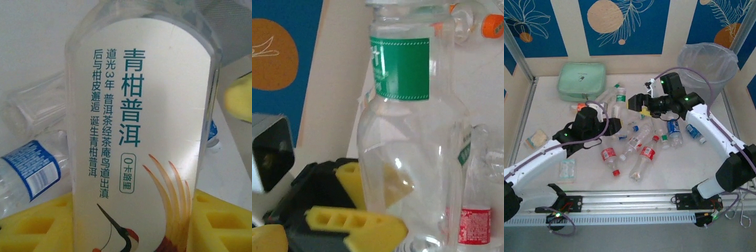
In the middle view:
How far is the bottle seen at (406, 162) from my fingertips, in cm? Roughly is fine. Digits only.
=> 5
